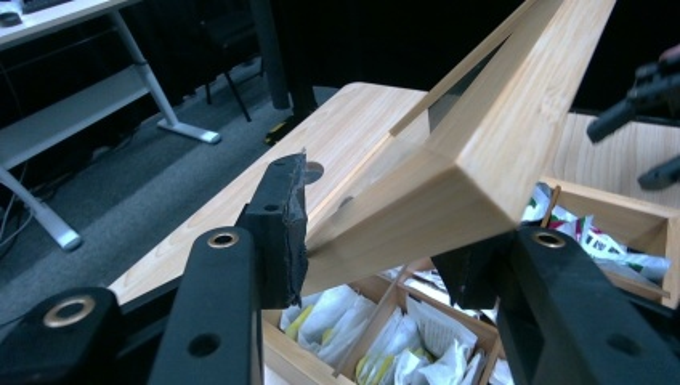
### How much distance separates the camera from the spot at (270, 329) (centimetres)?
22.2 cm

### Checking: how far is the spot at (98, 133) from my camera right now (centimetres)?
191.5 cm

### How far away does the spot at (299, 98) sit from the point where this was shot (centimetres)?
156.1 cm

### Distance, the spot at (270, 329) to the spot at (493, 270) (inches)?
6.9 in

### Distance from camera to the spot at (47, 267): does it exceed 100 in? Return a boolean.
false

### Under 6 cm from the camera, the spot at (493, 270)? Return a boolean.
false

